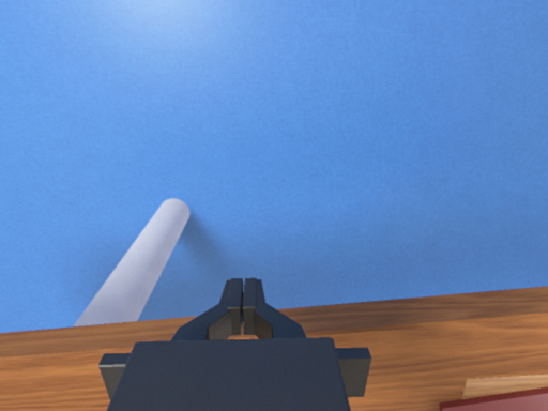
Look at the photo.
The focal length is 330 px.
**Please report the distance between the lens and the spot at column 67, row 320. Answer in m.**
Its depth is about 1.184 metres.

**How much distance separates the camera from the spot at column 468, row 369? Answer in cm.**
It's 24.7 centimetres away.

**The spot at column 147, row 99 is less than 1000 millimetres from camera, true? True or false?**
True

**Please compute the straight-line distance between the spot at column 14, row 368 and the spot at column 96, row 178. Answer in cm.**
Best guess: 79.9 centimetres.

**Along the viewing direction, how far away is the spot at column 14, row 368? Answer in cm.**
About 24.5 centimetres from the camera.

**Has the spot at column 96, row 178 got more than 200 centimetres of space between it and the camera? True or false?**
False

